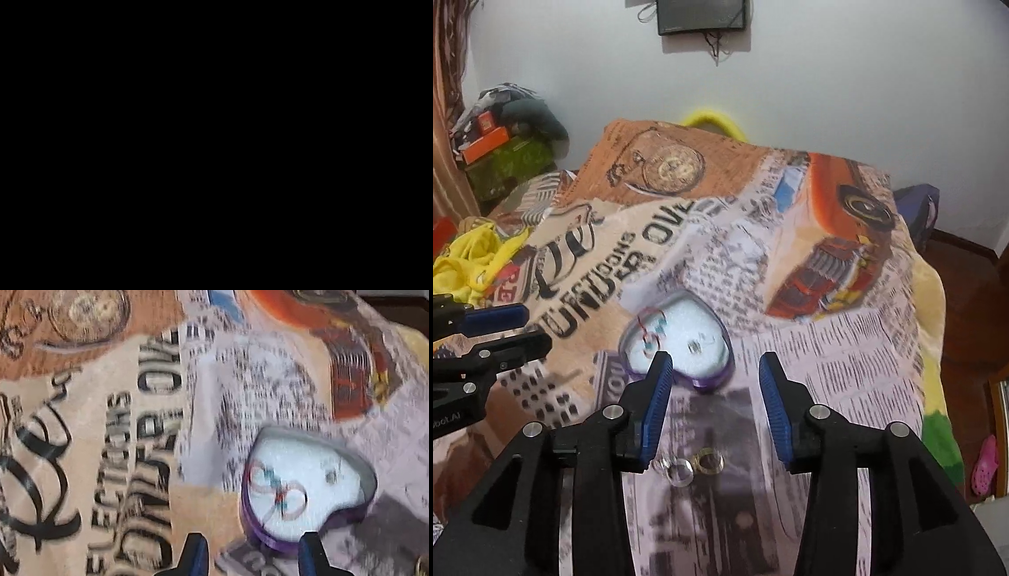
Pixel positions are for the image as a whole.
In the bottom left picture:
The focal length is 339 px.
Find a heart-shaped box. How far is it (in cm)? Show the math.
Pixel: (309, 484)
Opposite edges: (243, 470), (361, 518)
Apparent span = √((361 - 243)² + (518 - 470)²) = 127 px
Physical span ≈ 9.4 cm
Depth = focal length · physical span / apparent span = 339 · 9.4 / 127 = 25.1 cm
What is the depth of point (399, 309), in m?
1.85
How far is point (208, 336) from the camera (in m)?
0.33
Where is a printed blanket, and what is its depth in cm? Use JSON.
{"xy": [122, 434], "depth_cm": 27.3}
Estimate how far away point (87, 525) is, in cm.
20.6
